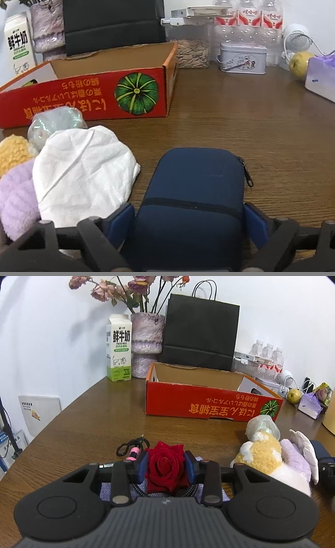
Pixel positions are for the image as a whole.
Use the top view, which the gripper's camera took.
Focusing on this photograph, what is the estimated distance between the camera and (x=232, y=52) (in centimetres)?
45.3

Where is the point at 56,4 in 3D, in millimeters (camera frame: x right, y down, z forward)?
(-303, -354, 467)

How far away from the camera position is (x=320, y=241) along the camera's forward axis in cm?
6.0

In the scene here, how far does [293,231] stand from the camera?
0.072m

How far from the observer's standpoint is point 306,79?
1.218 feet

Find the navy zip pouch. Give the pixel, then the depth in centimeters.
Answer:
(197, 188), 13.4 centimeters

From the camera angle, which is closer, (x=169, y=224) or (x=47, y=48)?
(x=169, y=224)

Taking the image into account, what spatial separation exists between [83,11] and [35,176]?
49.8 cm

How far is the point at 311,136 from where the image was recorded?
0.778 feet

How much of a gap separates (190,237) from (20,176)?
5.39 inches

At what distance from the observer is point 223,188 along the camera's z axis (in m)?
0.133

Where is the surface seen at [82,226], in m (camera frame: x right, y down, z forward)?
(-0.036, 0.036, 0.082)

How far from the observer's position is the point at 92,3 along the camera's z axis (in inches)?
18.08

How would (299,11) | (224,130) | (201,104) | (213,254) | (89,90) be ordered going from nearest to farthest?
(213,254) < (224,130) < (89,90) < (201,104) < (299,11)

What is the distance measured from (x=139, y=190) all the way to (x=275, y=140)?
0.531ft

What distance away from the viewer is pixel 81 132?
177 millimetres

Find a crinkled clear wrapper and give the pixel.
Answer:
[55,126]

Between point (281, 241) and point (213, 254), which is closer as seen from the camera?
point (281, 241)

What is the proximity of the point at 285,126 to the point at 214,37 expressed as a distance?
1.080ft

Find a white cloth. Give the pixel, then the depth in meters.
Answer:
[85,170], 0.157 meters
